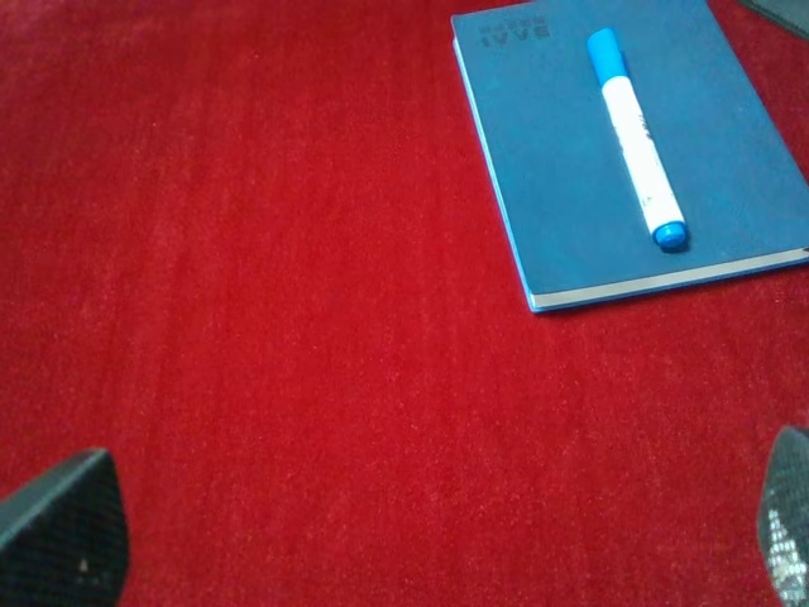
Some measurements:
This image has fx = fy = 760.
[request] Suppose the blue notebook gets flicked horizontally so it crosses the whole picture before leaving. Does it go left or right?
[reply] Left
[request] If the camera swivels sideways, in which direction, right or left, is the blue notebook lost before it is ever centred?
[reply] Left
